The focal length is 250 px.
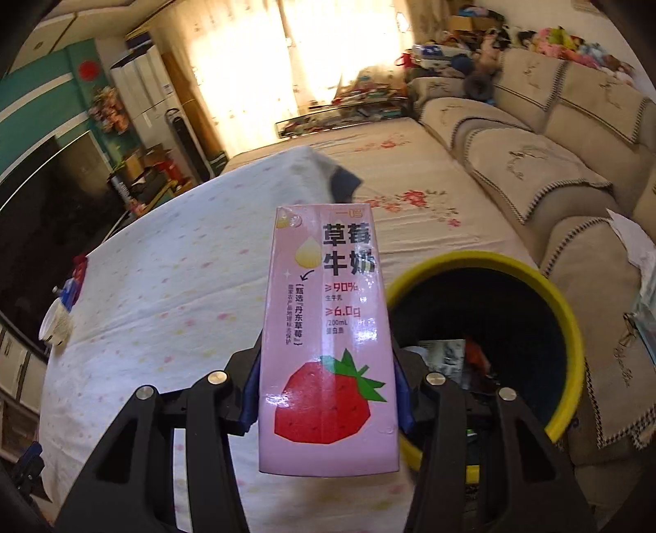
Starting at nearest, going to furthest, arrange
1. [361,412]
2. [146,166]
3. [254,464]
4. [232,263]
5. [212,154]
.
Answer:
[361,412] < [254,464] < [232,263] < [146,166] < [212,154]

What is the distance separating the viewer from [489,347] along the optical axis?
279mm

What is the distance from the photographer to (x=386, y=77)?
1988 millimetres

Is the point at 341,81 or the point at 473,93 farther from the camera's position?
the point at 341,81

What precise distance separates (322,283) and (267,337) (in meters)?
0.03

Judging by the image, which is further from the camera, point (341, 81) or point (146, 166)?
point (341, 81)

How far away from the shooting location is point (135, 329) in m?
0.23

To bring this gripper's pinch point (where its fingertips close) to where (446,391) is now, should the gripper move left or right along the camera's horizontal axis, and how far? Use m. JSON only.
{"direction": "right", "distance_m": 0.037}

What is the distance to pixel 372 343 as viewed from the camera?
8.6cm

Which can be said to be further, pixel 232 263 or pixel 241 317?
pixel 232 263

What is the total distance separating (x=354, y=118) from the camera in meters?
2.05

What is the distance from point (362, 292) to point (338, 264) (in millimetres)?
15

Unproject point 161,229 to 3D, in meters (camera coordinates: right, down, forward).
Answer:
(-0.276, -0.065, 0.356)

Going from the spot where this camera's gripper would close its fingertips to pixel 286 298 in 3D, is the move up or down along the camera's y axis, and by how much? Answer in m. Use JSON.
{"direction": "up", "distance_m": 0.025}

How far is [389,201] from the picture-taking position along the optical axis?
113.0cm

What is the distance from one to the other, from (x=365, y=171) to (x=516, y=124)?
101.5cm

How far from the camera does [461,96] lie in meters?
1.33

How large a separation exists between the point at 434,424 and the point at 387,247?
911 mm

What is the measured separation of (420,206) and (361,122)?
4.745 ft

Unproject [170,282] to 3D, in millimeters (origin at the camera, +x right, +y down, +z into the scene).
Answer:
(-190, 18, 267)

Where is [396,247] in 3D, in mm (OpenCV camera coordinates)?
(264, -79, 924)

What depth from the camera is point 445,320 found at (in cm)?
29.1

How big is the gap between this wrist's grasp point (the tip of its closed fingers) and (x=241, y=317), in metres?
0.11

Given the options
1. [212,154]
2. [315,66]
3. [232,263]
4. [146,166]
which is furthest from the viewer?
[212,154]

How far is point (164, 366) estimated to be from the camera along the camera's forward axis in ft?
0.62

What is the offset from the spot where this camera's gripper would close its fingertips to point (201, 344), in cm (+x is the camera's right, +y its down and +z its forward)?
(-11.3, 3.2, 7.0)

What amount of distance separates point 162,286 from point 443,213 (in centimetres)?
104.0
